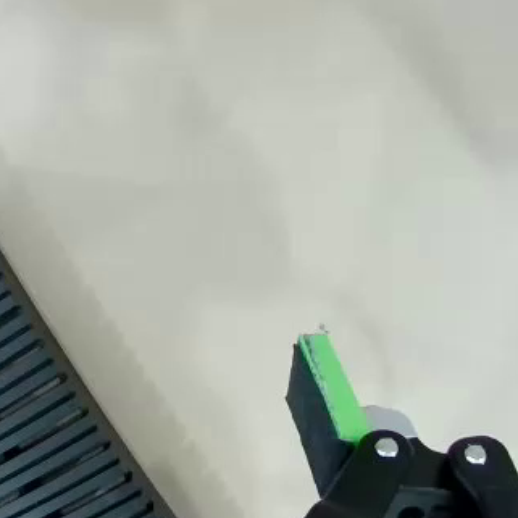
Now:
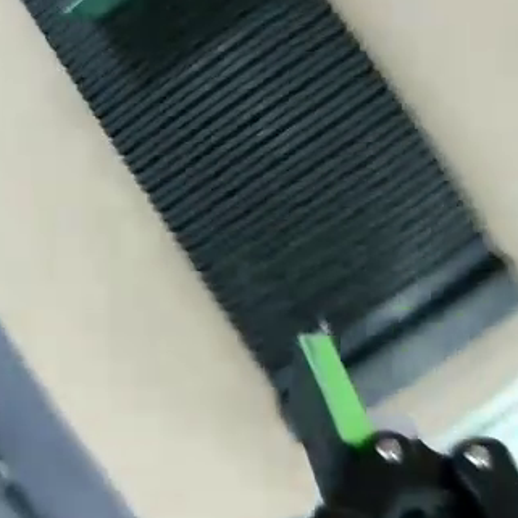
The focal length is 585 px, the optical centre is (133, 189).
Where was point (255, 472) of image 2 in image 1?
out of view
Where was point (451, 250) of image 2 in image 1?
out of view
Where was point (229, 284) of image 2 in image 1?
out of view
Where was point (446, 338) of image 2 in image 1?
out of view
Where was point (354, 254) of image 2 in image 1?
out of view
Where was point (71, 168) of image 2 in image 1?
out of view
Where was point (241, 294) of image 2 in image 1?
out of view
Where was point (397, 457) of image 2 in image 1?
on the gripper
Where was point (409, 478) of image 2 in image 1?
on the gripper
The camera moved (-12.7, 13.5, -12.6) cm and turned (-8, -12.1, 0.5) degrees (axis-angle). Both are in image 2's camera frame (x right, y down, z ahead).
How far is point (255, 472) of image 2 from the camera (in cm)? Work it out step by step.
Same point in image 1: out of view, so can't triangulate
Estimated depth ≈ 39.8 cm
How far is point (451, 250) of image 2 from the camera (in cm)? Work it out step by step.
Same point in image 1: out of view, so can't triangulate
Estimated depth ≈ 33.5 cm
